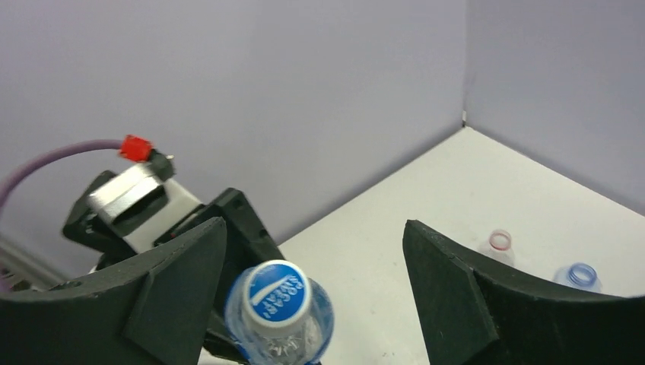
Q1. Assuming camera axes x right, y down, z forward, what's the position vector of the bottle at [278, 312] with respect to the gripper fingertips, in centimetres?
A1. (-2.0, 5.3, 3.1)

